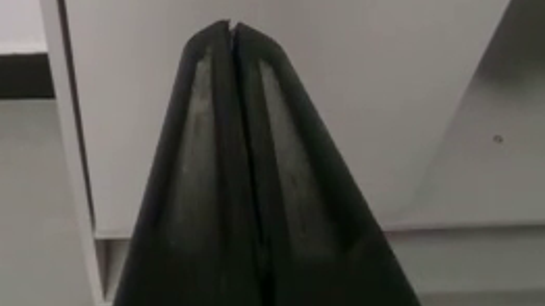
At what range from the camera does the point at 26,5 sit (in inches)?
25.35

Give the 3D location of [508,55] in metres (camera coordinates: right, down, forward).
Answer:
(0.222, -0.096, 0.684)

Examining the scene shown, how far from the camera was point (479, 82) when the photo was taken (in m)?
0.657

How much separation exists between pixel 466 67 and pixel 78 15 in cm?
22.2

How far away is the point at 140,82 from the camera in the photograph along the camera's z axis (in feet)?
1.199

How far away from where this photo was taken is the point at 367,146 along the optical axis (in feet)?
1.490

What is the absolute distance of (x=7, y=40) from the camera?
68.0 centimetres

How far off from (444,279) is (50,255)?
368 mm

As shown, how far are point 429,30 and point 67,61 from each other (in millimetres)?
192

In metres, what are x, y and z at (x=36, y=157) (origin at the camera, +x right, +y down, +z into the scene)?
(-0.249, 0.005, 0.704)

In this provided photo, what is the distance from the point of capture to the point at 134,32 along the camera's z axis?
1.101 feet

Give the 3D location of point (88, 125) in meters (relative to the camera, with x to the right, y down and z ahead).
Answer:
(-0.106, -0.016, 0.386)

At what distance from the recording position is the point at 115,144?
0.405 m

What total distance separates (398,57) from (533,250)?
385 millimetres

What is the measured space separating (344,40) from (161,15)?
0.331 ft

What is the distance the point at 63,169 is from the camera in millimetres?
700

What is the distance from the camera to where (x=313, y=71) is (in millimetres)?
386
